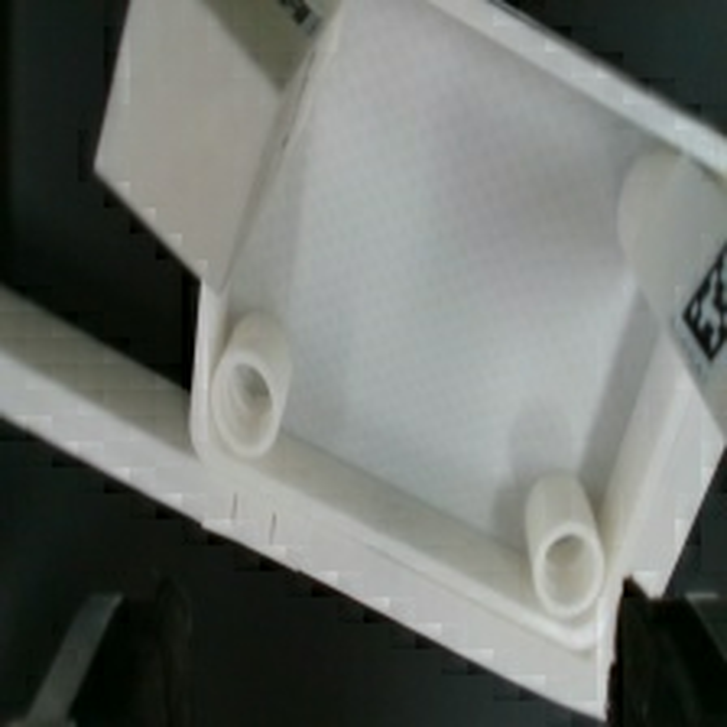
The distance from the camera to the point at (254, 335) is 0.25 meters.
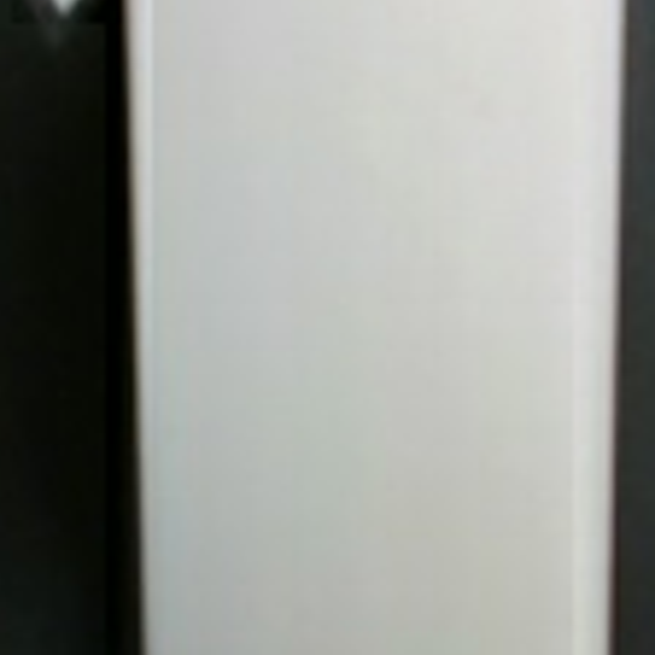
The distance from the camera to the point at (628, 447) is 0.10 meters.
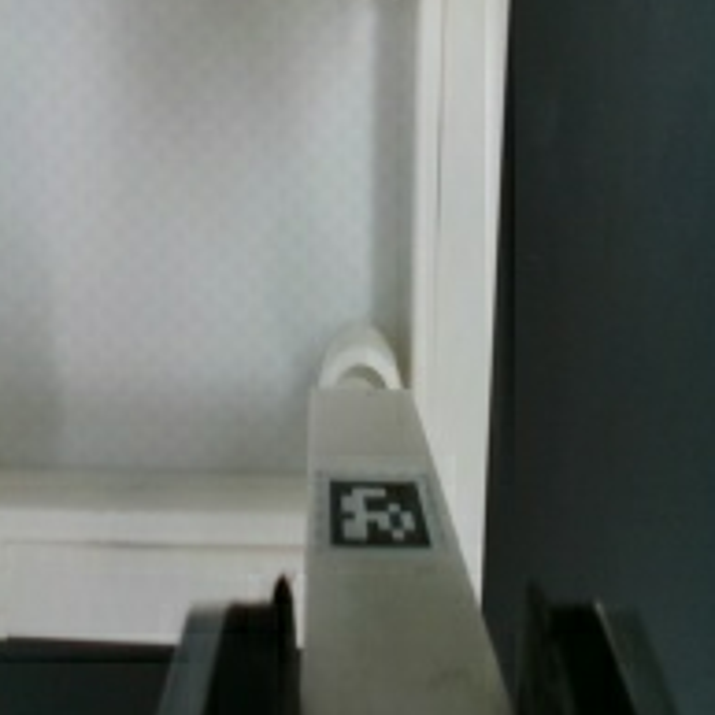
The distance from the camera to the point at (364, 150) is 0.22 meters.
